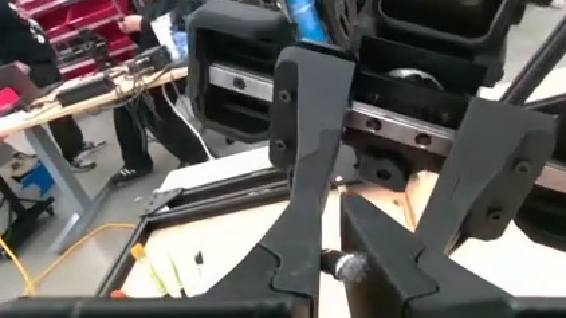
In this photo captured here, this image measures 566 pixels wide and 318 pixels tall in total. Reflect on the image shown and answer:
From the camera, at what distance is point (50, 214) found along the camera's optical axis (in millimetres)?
3075

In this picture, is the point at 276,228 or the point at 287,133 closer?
the point at 276,228

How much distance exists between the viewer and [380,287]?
69mm

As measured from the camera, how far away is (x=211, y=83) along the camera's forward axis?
196 mm

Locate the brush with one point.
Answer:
[348, 266]

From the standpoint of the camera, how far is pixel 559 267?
386 millimetres

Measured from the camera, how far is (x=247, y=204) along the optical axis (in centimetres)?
64.8

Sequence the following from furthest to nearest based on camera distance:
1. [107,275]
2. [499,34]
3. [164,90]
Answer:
[164,90], [107,275], [499,34]

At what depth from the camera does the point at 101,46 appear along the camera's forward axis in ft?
8.345

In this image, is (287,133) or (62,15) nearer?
(287,133)

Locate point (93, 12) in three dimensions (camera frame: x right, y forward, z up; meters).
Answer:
(-1.786, 4.032, 1.376)

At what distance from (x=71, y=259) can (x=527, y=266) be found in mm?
2560

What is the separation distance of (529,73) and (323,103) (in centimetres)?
45.8

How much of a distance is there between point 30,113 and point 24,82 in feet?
1.318

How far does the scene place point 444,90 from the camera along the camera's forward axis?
16.7 centimetres

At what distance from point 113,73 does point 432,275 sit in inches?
90.57

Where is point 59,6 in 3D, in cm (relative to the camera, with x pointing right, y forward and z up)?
(-216.5, 414.8, 148.2)

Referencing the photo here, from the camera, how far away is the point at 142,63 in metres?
2.113
